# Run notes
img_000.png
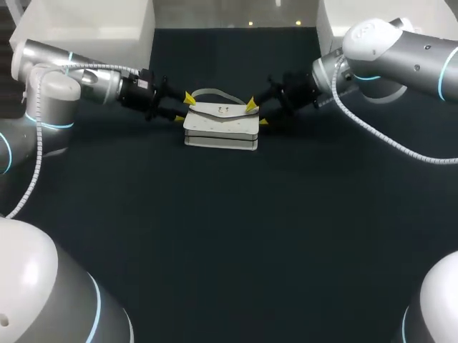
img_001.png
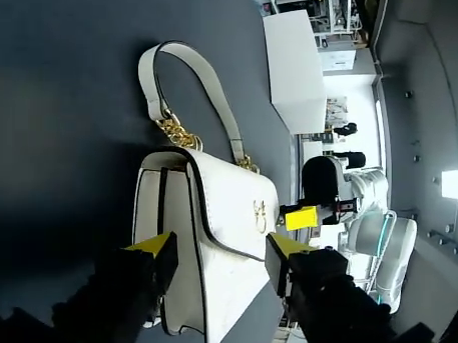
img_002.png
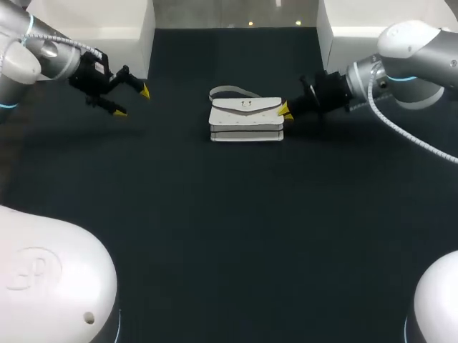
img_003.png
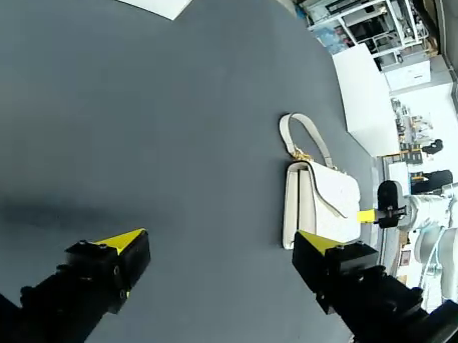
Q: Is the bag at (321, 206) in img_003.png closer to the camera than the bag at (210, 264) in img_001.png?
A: no
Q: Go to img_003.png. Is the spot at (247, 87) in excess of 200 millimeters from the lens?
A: yes
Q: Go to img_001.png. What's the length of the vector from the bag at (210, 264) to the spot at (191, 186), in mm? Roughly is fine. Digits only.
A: 49
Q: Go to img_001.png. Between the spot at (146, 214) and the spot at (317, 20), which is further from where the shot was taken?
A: spot at (317, 20)
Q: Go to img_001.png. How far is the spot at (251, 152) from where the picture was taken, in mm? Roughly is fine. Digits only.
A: 374
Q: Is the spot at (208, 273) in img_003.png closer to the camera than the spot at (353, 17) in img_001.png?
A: yes
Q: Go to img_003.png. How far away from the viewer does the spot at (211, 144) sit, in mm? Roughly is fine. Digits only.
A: 246
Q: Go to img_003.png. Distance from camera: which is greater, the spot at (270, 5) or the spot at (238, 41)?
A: spot at (270, 5)
